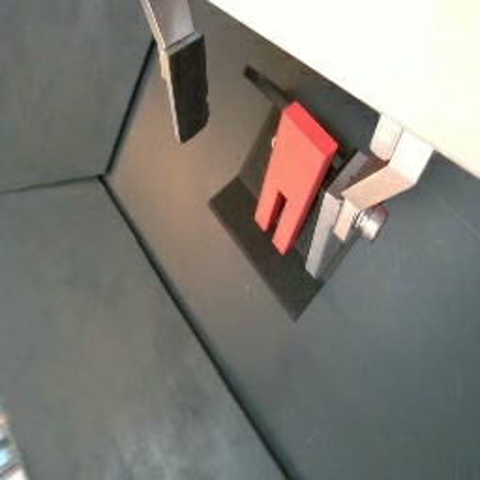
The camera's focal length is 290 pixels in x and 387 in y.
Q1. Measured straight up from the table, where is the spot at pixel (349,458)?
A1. 0.0 centimeters

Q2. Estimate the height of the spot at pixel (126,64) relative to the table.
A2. 1.9 centimeters

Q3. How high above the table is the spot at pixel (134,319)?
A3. 4.2 centimeters

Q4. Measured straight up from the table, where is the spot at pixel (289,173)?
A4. 5.9 centimeters

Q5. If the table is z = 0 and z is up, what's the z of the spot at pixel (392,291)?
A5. 0.0 centimeters

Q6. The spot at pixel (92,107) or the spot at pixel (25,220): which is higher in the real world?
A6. The spot at pixel (25,220)

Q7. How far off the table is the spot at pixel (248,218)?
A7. 2.1 centimeters

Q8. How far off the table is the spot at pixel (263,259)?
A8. 3.1 centimeters

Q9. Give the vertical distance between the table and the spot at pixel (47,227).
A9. 6.5 centimeters

